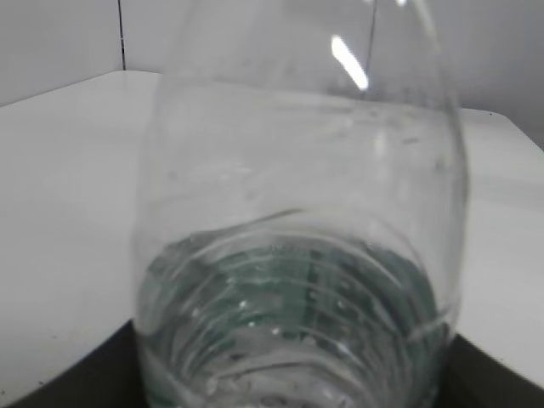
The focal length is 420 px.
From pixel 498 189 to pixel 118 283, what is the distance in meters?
0.325

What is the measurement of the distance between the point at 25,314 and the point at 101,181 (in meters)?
0.144

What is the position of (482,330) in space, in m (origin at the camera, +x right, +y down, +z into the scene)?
(0.109, 0.073, 0.219)

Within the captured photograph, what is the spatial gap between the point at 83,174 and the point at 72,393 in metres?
0.293

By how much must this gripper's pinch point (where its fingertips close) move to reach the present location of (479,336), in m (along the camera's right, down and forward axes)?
(0.103, 0.039, 0.095)

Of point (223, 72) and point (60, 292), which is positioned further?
point (223, 72)

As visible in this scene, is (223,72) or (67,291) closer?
(67,291)

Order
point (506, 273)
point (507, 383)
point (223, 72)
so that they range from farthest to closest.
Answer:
point (223, 72) → point (506, 273) → point (507, 383)

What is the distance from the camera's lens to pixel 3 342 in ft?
0.596

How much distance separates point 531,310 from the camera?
236 millimetres

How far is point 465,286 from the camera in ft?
0.823

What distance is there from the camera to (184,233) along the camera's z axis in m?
0.275

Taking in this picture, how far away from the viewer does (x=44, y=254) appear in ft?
0.791

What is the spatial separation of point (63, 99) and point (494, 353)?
0.509 meters

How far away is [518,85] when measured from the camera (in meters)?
0.575

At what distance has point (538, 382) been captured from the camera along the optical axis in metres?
0.191

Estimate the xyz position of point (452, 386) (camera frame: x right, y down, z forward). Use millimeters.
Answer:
(30, 33, 71)

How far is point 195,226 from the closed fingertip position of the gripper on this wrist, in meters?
0.174

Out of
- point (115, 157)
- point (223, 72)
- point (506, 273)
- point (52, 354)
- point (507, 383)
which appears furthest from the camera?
point (223, 72)

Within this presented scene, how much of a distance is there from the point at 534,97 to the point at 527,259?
0.389 meters

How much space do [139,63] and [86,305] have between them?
1.800ft

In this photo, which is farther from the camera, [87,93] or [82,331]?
[87,93]

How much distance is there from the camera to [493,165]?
424 millimetres

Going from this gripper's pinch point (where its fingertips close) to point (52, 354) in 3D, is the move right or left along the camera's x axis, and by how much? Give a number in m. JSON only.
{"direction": "left", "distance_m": 0.096}

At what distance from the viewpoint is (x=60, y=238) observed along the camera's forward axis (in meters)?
0.257

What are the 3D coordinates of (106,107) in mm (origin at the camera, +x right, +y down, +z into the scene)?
(-195, -97, 496)

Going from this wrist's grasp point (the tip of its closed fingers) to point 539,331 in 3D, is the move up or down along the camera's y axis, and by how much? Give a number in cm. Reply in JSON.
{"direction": "down", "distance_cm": 3.9}
